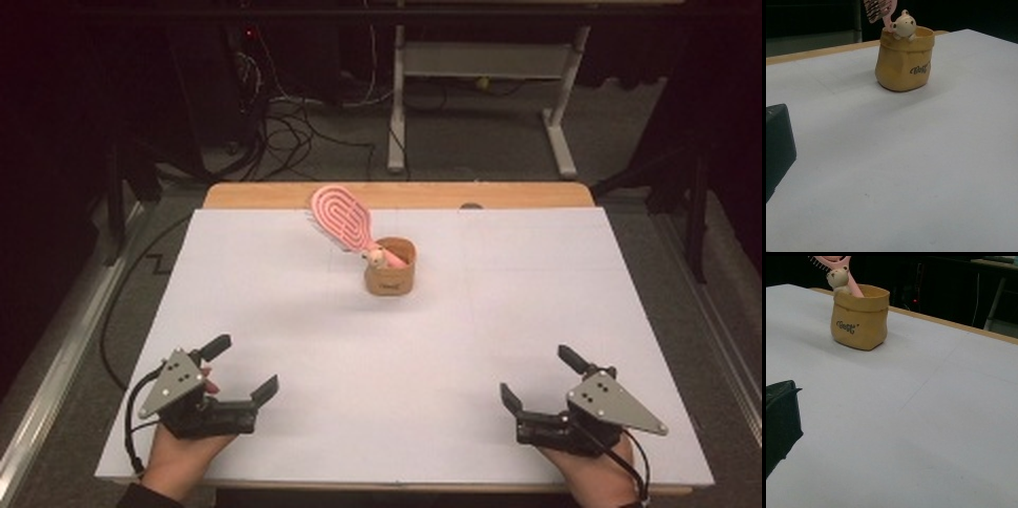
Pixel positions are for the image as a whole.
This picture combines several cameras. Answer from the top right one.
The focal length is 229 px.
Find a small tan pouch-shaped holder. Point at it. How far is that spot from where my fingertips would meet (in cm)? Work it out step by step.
Where the fingertips would meet: pixel (906, 116), depth ≈ 10.8 cm
Small tan pouch-shaped holder: pixel (904, 59), depth ≈ 30.7 cm
Forward = object depth - fingertip depth = 30.7 - 10.8 = 19.9 cm
Right of the fingertips ≈ 0.7 cm
Down from the fingertips ≈ -8.6 cm
Total distance = sqrt(forward^2 + right^2 + down^2) = sqrt(19.9^2 + 0.7^2 + (-8.6)^2) = 21.7 cm
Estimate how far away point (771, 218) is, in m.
0.163
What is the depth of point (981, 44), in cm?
56.9
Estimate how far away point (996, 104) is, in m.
0.325
